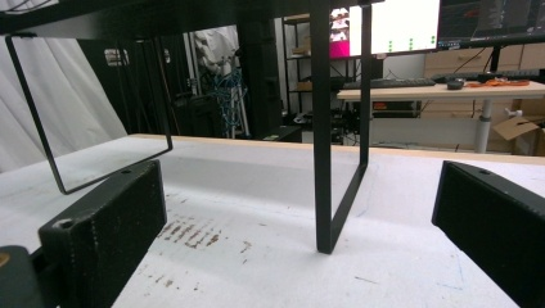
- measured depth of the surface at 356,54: 156.9 cm
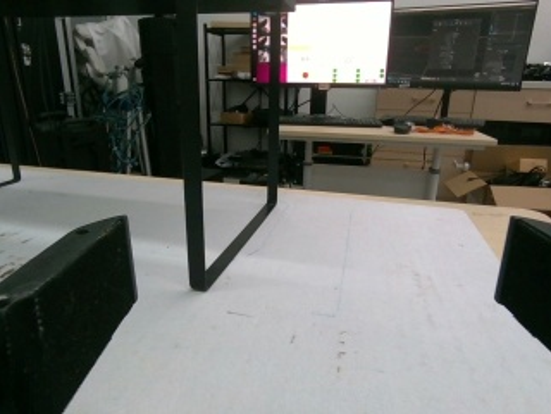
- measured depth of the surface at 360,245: 32.9 cm
